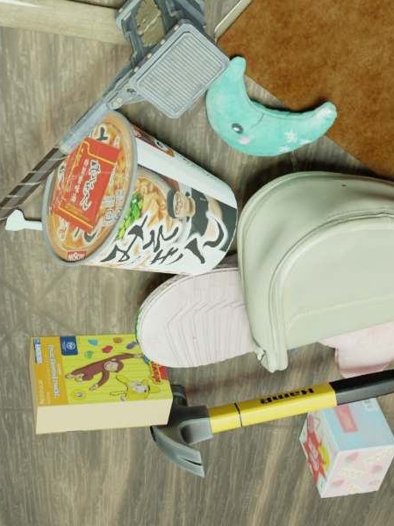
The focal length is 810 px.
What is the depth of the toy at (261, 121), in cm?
65.4
